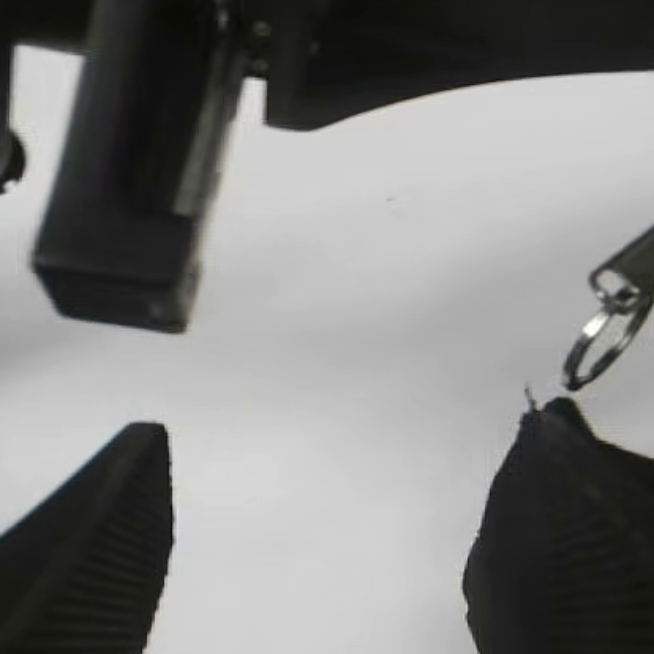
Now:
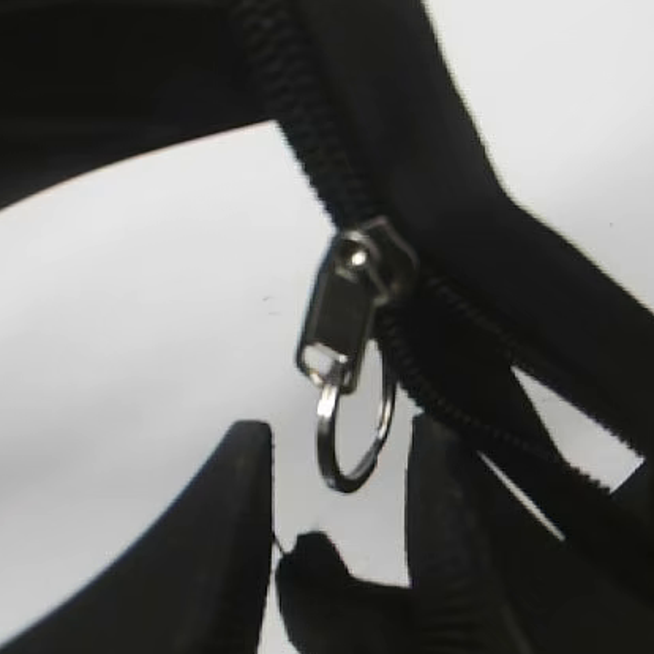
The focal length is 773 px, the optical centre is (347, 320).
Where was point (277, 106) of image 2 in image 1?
out of view
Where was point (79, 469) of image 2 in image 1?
[221, 335]
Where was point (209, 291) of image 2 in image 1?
[359, 197]
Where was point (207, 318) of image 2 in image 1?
[354, 222]
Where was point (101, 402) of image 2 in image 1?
[247, 278]
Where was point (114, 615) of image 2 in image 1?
on the gripper
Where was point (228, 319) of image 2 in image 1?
[374, 227]
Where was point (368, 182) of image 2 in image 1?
out of view
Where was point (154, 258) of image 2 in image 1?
[309, 155]
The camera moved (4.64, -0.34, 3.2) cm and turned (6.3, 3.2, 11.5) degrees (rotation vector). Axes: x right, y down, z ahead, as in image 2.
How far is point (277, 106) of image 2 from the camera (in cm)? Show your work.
In image 1: out of view, so can't triangulate
Depth ~ 9.1 cm
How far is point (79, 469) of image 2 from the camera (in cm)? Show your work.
In image 1: (221, 335)
Lens distortion: small
Corrected for the turn = (221, 335) rotated by (-6.3, -3.2, -11.5) degrees = (189, 450)
Disparity in x = 189 - 79 = 110 px
Pixels from centre = 189 - 347 = -158 px
Depth = (focal length * move right - pixels from centre * move ahead) / disparity = (773 * 4.64 - (-158) * 3.2) / 110 = (3586.72 - (-505.6)) / 110 = 4092.32 / 110 = 37.2 cm
